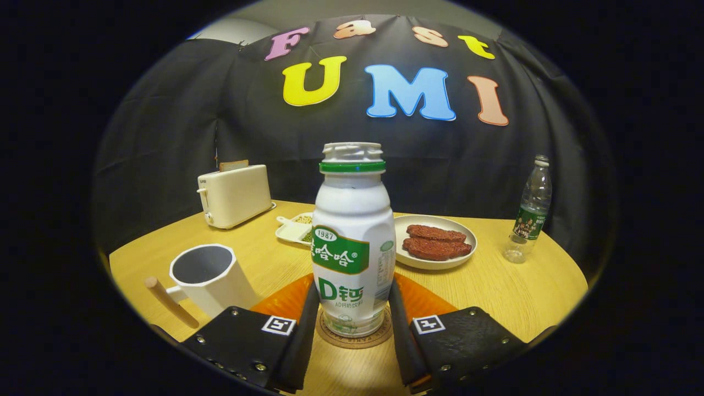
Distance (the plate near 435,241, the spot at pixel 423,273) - 3.5 inches.
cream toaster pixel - 235,196
